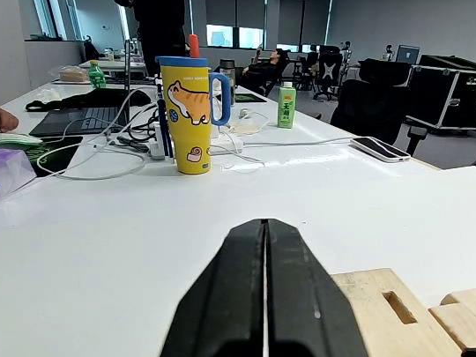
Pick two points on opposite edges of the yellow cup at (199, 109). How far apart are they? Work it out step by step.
Actual span ≈ 20.5 cm
Endpoints: (191, 58), (209, 168)
Apparent span = √((209 - 191)² + (168 - 58)²) = 111 px
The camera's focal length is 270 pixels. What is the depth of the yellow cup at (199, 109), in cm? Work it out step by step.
Distance = focal length · actual span / apparent span = 270 · 20.5 / 111 = 49.9 cm
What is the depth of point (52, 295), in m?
0.27
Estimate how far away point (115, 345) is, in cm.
22.7
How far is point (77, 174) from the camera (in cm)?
53.0
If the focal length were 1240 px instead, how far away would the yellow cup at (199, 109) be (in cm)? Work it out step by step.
Distance = focal length · actual span / apparent span = 1240 · 20.5 / 111 = 229.0 cm
